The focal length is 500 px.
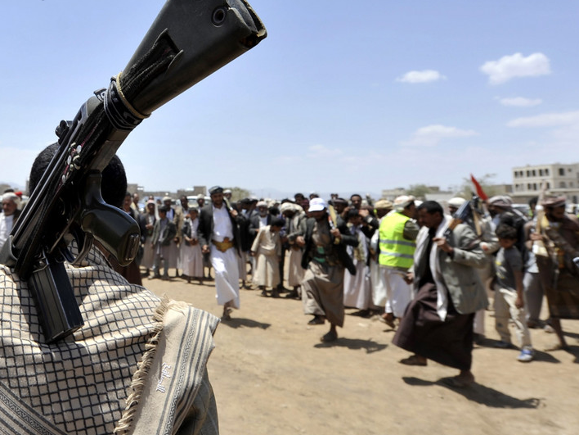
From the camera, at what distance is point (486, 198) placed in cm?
821

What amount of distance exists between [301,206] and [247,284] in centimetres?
244

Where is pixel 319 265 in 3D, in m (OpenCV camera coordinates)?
(0.40, 0.69, 7.44)

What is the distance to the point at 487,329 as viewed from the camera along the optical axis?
8887 millimetres

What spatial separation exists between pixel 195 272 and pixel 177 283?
557 mm

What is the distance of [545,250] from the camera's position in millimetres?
7357

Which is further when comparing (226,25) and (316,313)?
(316,313)

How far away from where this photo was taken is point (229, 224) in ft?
29.4

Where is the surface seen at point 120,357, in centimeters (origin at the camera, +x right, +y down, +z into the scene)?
(-45, 37, 129)

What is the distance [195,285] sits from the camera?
1242 cm

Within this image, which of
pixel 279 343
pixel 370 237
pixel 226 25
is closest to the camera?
pixel 226 25

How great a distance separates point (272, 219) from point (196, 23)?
10311mm

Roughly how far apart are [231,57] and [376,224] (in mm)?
9137

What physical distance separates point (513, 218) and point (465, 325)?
271 centimetres

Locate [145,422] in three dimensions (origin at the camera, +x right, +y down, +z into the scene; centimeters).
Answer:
(-37, 52, 126)

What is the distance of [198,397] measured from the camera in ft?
4.58

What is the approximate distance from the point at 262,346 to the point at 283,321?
5.51 feet

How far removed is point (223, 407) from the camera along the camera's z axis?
16.3 ft

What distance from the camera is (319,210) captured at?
24.7 ft

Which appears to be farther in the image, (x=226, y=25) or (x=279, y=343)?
(x=279, y=343)

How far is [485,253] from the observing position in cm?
633

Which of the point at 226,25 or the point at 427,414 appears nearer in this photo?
the point at 226,25

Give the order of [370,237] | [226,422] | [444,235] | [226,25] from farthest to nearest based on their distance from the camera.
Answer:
[370,237] → [444,235] → [226,422] → [226,25]
